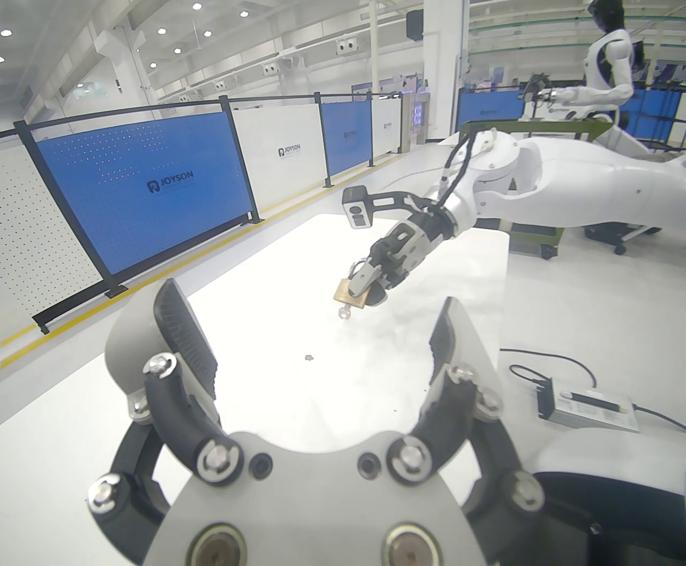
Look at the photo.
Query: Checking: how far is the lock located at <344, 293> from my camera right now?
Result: 0.353 metres
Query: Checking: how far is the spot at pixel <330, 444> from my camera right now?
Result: 0.282 metres
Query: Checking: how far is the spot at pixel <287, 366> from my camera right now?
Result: 0.380 metres
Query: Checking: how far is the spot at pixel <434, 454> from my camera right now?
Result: 0.062 metres
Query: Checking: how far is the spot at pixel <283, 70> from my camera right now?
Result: 4.512 metres
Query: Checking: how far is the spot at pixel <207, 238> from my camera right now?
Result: 2.352 metres
